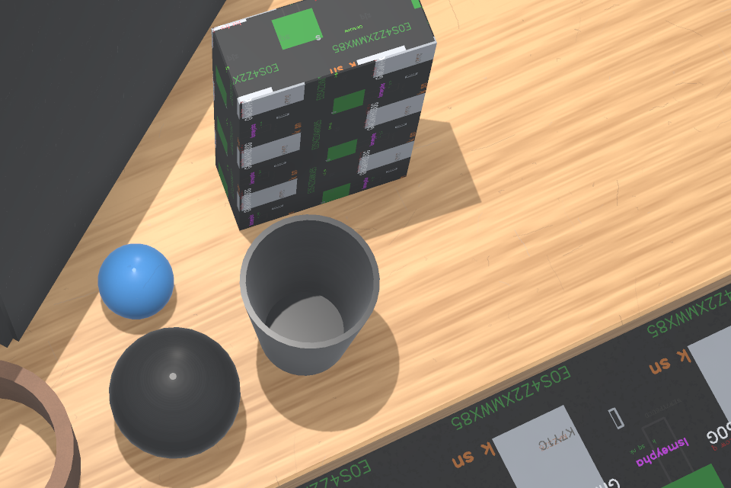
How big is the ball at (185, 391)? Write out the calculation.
Real size ~ 6.5 cm
Endpoints: (110, 397), (239, 388)
Size in pixels = sqrt((239 - 110)**2 + (397 - 388)**2) = 129 px
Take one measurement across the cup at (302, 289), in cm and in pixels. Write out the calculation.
Real size ~ 7.8 cm
Endpoints: (262, 348), (348, 226)
Size in pixels = sqrt((348 - 262)**2 + (348 - 226)**2) = 149 px
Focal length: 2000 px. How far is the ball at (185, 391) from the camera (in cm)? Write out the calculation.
Depth = focal length * real size / size in pixels = 2000 * 6.5 / 129 = 100.8 cm
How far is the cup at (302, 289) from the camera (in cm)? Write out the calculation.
Depth = focal length * real size / size in pixels = 2000 * 7.8 / 149 = 104.7 cm
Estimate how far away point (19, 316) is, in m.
1.029
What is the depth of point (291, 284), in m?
1.056
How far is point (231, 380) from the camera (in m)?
1.004
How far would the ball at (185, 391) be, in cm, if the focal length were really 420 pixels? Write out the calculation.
Depth = focal length * real size / size in pixels = 420 * 6.5 / 129 = 21.2 cm
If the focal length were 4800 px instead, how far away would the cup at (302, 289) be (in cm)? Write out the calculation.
Depth = focal length * real size / size in pixels = 4800 * 7.8 / 149 = 251.3 cm
